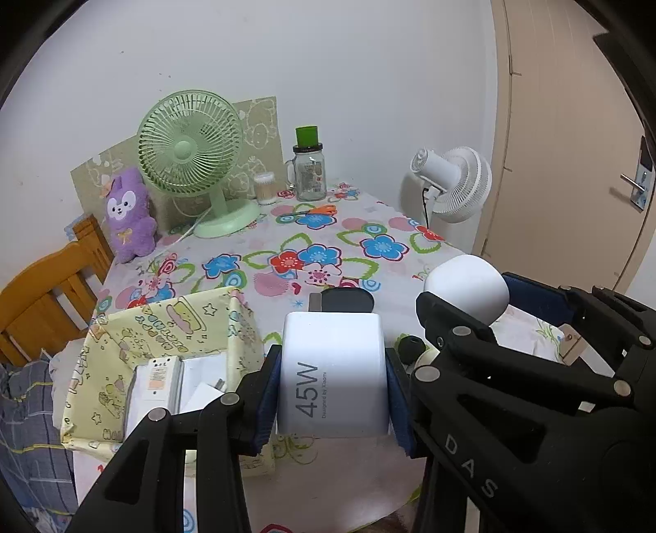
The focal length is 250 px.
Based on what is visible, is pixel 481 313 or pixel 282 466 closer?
pixel 481 313

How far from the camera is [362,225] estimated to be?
49.1 cm

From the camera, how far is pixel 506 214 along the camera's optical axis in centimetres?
102.1

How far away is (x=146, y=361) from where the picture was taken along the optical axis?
0.243 m

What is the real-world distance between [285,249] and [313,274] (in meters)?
0.097

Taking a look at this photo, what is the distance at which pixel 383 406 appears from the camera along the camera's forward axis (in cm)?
9.0

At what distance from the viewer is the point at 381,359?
0.328 feet

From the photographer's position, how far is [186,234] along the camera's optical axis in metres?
0.519

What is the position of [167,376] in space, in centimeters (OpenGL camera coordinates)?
(-17.8, -9.9, -22.2)

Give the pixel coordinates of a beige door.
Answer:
(575, 143)

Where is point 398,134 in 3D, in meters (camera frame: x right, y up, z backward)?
(0.236, 0.524, -0.735)

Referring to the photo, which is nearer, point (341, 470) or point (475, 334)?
point (475, 334)

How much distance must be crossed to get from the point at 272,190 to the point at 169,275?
334 millimetres

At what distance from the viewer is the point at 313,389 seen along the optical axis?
92 mm

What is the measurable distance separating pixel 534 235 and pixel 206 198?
1.368 meters

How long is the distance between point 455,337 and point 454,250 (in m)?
0.388

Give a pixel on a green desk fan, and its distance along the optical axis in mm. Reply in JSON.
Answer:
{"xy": [190, 151], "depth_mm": 343}

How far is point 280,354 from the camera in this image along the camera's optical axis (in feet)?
0.335

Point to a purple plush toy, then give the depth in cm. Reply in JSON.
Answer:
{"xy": [128, 212], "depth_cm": 42.4}

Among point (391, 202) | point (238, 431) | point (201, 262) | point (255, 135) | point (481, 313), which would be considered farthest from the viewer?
point (391, 202)

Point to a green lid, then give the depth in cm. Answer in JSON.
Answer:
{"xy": [307, 137], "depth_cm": 50.3}
